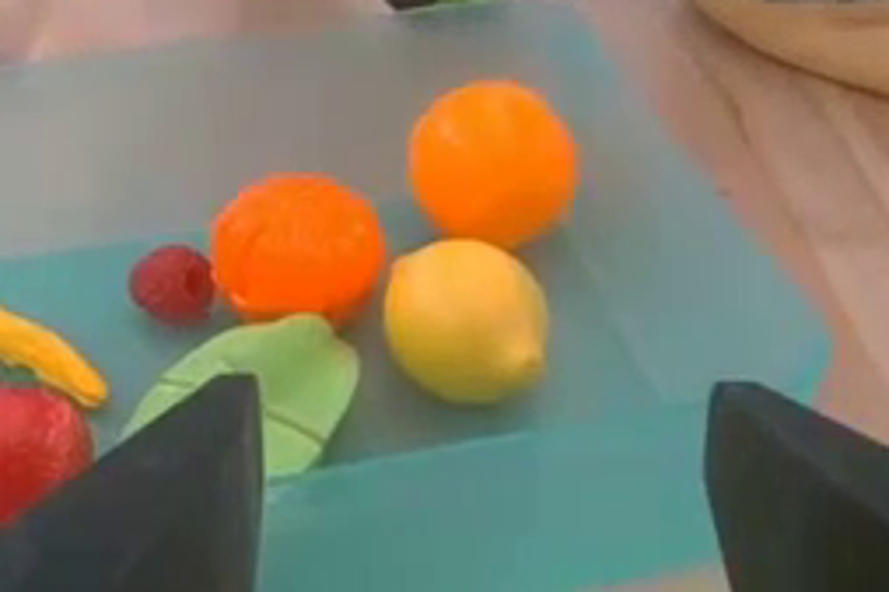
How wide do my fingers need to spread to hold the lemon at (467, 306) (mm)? 43 millimeters
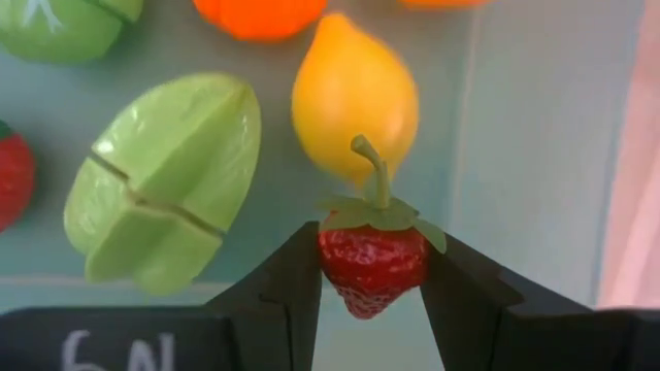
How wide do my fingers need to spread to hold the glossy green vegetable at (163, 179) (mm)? 50 millimeters
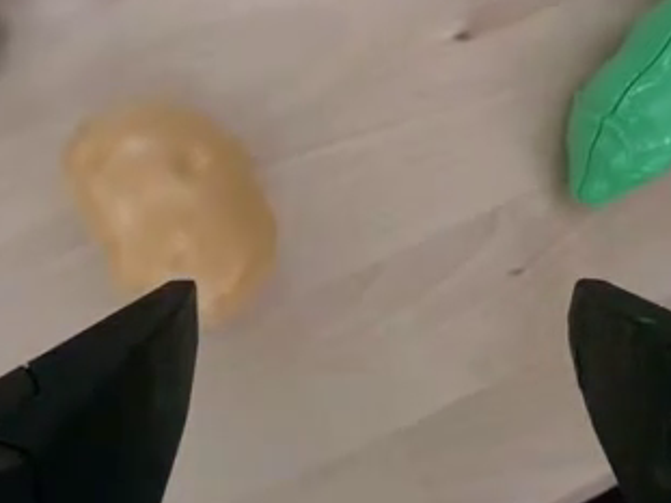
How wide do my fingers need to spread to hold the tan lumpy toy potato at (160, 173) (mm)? 37 millimeters
